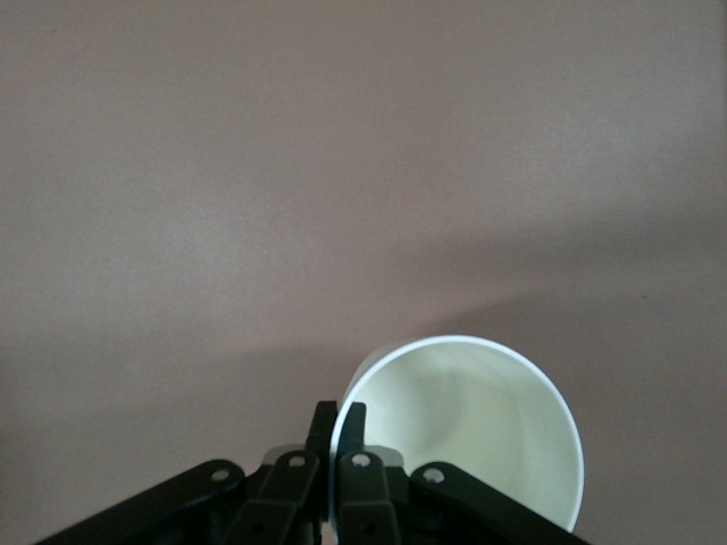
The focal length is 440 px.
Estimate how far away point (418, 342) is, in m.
0.148
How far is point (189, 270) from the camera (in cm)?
28.6
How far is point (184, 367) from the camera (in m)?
0.290
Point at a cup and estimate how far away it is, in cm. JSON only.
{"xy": [458, 400], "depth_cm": 19.3}
